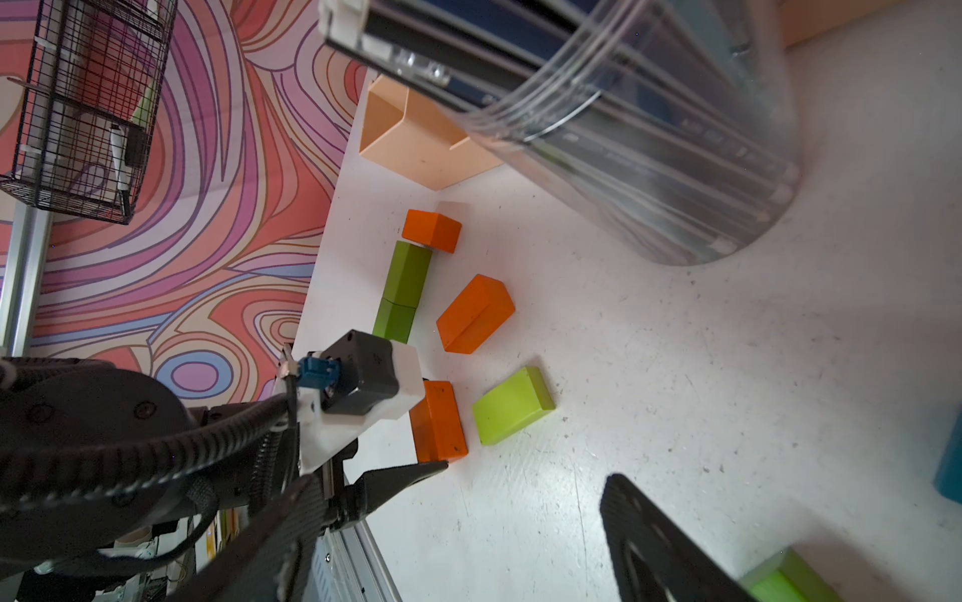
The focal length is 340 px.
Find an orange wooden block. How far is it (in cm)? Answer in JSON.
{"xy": [436, 421], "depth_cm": 27.0}
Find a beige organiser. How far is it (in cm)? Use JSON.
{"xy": [412, 141], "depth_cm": 27.8}
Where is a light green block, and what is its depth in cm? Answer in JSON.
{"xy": [516, 402], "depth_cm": 23.0}
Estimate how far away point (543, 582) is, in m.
0.209
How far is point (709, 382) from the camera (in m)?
0.164
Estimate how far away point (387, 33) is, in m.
0.067
